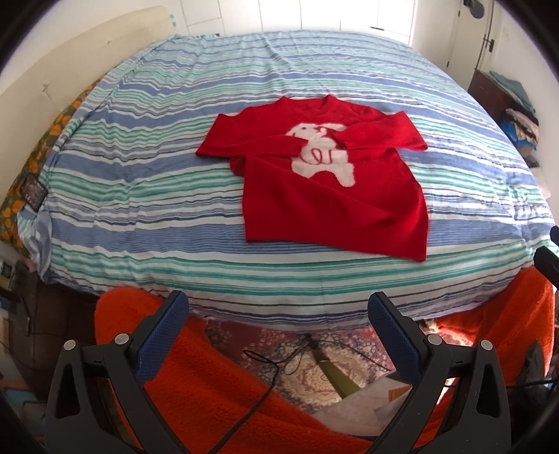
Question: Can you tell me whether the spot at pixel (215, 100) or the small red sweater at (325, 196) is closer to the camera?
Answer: Closer: the small red sweater at (325, 196)

